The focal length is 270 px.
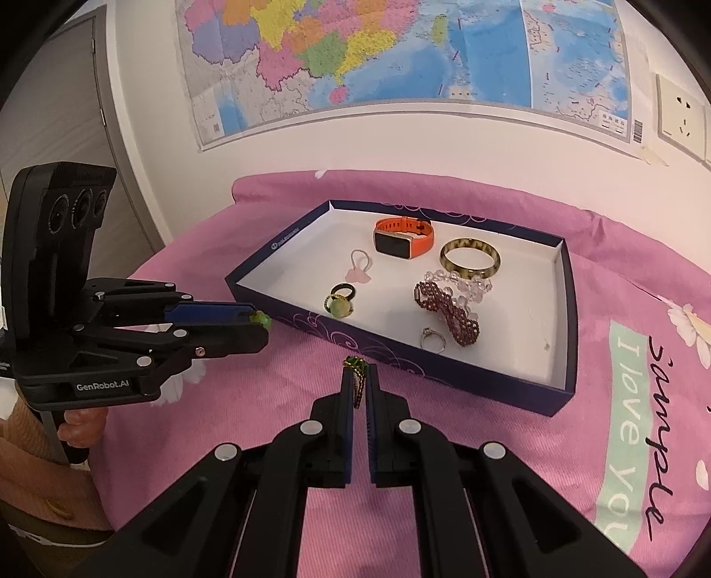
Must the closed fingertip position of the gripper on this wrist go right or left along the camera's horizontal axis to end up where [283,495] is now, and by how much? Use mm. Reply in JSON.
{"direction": "left", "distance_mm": 19}

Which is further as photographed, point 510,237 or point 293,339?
point 510,237

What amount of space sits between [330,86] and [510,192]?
0.312 metres

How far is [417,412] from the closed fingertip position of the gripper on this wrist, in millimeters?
55

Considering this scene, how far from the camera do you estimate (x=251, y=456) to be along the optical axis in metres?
0.071

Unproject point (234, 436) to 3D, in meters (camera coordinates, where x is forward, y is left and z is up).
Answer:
(0.160, 0.085, -0.089)

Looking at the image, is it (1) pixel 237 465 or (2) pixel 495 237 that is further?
(2) pixel 495 237

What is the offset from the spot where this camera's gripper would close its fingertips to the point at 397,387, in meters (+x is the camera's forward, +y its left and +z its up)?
(0.044, -0.026, -0.016)

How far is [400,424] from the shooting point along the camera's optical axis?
0.261ft

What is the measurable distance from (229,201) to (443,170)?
0.595 meters

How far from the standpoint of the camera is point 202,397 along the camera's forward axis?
0.608ft

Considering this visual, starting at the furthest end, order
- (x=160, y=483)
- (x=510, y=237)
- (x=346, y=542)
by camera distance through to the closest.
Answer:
(x=510, y=237)
(x=160, y=483)
(x=346, y=542)

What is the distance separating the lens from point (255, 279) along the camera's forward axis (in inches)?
10.71

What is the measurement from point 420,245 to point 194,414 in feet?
0.841

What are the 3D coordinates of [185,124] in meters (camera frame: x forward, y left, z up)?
(0.554, 0.513, 0.549)

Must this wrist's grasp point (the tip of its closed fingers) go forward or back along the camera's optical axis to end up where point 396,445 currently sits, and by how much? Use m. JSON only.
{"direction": "back", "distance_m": 0.054}

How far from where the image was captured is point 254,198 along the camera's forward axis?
0.531m

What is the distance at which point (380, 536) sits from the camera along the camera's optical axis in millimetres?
106

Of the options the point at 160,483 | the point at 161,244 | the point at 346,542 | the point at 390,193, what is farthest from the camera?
the point at 161,244

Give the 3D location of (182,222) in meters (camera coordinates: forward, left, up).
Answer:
(0.976, 0.762, 0.374)

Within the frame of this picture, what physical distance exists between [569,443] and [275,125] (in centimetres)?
60.9

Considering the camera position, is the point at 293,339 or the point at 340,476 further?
the point at 293,339

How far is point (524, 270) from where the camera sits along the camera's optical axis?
0.234 meters

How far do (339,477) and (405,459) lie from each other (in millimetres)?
20

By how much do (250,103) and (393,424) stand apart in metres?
0.607

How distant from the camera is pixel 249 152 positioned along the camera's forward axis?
1.674 ft

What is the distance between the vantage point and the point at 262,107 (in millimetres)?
406
